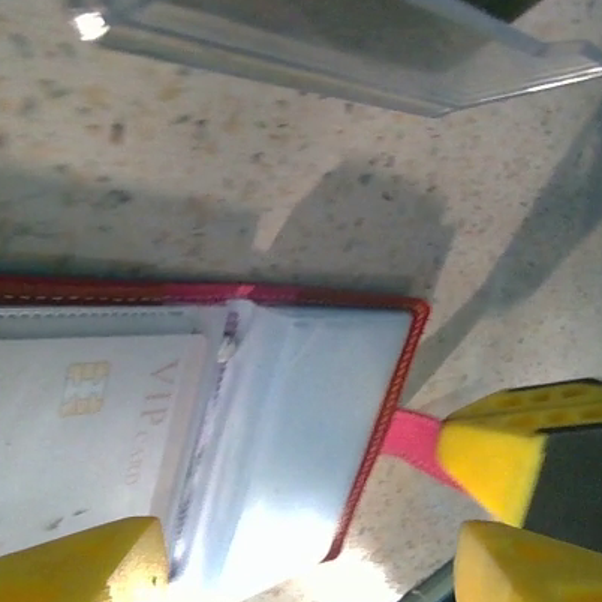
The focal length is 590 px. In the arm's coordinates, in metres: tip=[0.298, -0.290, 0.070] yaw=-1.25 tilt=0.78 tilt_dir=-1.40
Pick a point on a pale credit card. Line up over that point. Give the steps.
Pale credit card: pixel (62, 420)
Where the gripper would land: (142, 403)
Error right in the image ≈ -0.016 m
Error up in the image ≈ 0.004 m
Image right, in the arm's axes = (cos(yaw), sin(yaw)) = (cos(-1.25), sin(-1.25)) = (0.315, -0.949)
Image up, in the arm's axes = (-sin(yaw), cos(yaw)) = (0.949, 0.315)
Move = error right · image right + error up · image up = -0.016 · (0.315, -0.949) + 0.004 · (0.949, 0.315) = (-0.001, 0.016) m
Goal = tip + move = (0.298, -0.290) + (-0.001, 0.016) = (0.297, -0.274) m
Length of the move = √((-0.001)² + 0.016²) = 0.016 m
Already lined up (within 0.02 m)? 0.016 < 0.02, so yes
